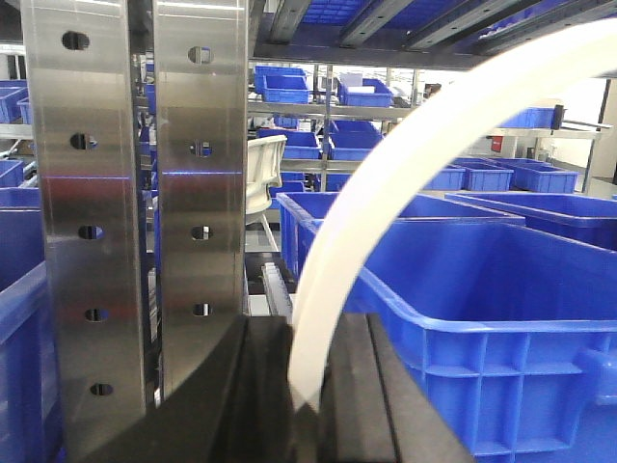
The estimated distance from the surface at x=322, y=413 to the surface at x=558, y=385 is 244 millimetres.
Measured from the camera, the surface at x=558, y=385 is 273 millimetres away.
Between the surface at x=187, y=370 and the surface at x=373, y=284, the one that lies farther from the camera is the surface at x=373, y=284.
In terms of distance to the camera, between the surface at x=83, y=299 and the surface at x=469, y=77 the larger belongs to the surface at x=83, y=299.
In the depth comparison of the surface at x=322, y=413 and the surface at x=72, y=312, the closer one is the surface at x=322, y=413.
The real-world distance between the surface at x=187, y=370 and the surface at x=373, y=284 is approximately 137 millimetres.
The estimated distance from the surface at x=469, y=77 to the surface at x=72, y=312 is 237 millimetres.
